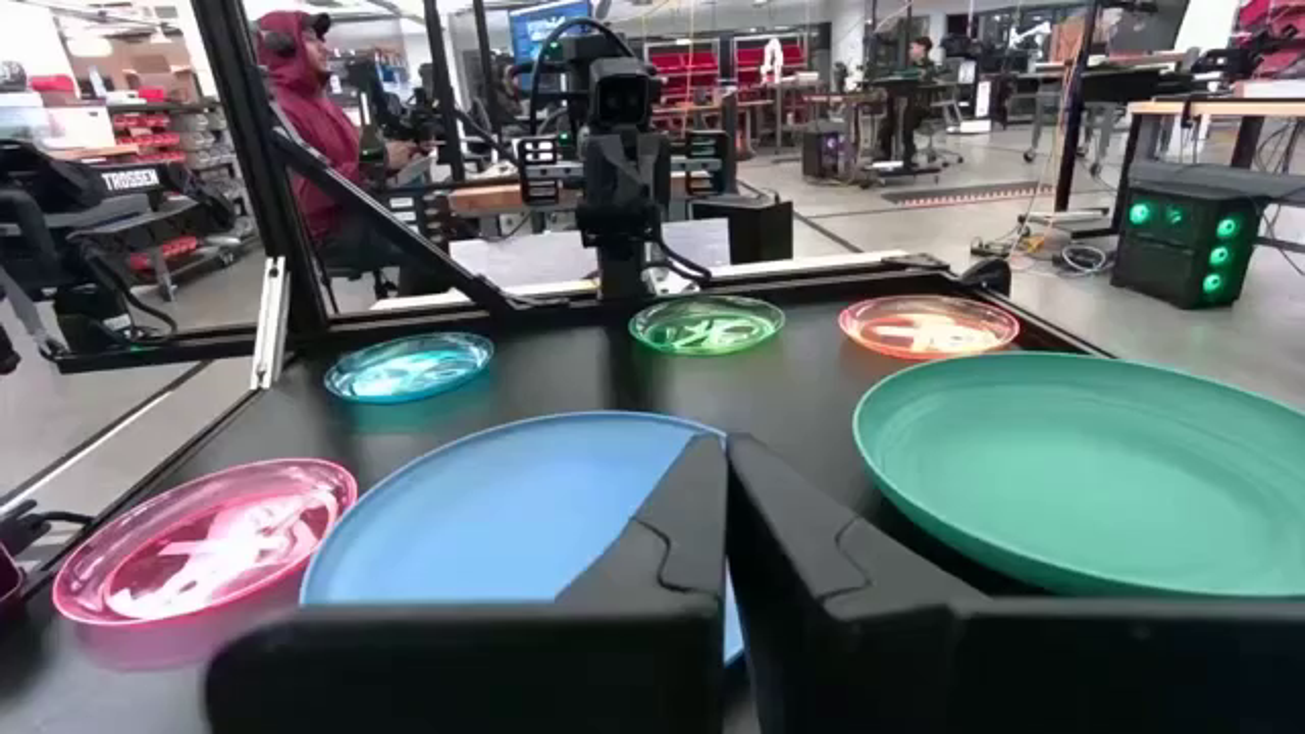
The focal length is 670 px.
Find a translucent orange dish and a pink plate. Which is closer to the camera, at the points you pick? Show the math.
Translucent orange dish: at (918, 327), depth: about 59.7 cm
Pink plate: at (229, 531), depth: about 39.7 cm
Compare the depths: 39.7 < 59.7
Closer: pink plate
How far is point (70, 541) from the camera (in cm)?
40.5
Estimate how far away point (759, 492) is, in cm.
8.4
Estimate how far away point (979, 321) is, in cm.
59.3
